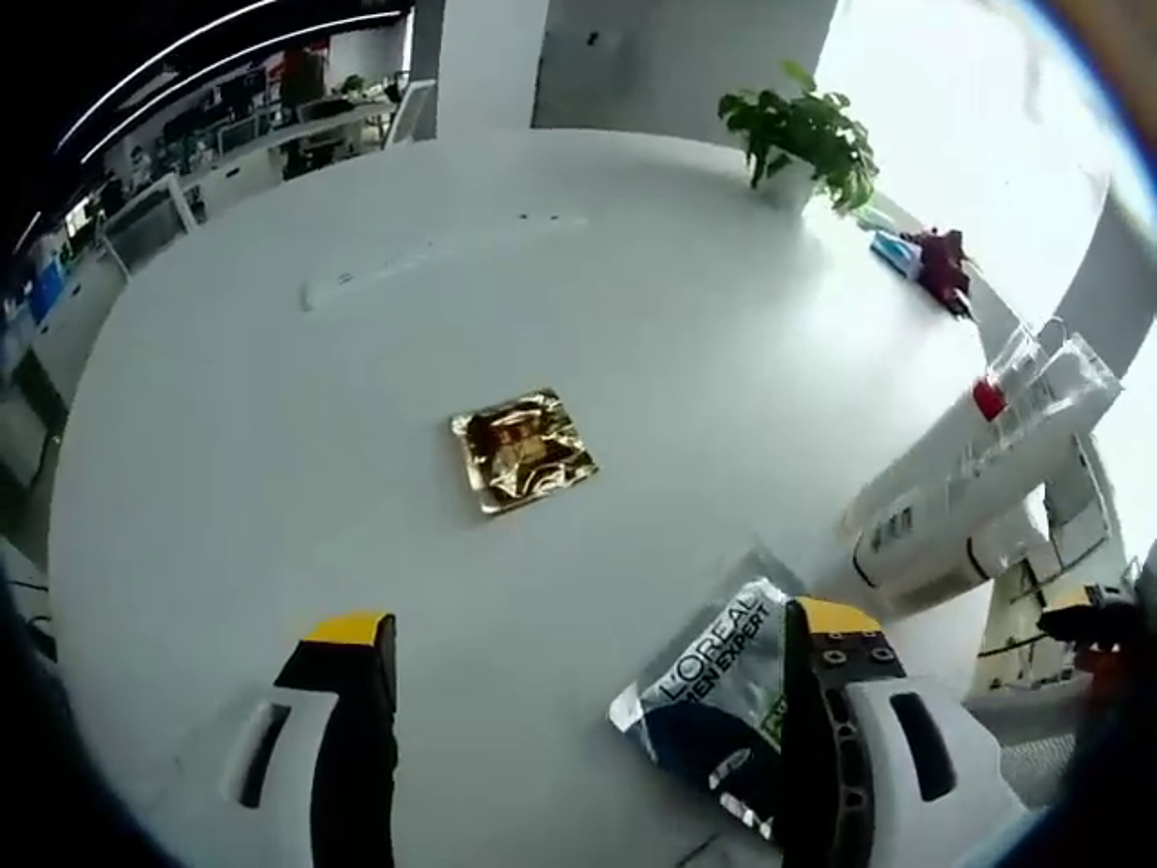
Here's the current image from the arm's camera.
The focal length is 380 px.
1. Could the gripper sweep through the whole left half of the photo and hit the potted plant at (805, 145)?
no
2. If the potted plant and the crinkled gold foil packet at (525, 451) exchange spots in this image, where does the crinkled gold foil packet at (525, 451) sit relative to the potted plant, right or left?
right
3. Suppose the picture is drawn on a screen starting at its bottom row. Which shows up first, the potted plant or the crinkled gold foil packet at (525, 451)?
the crinkled gold foil packet
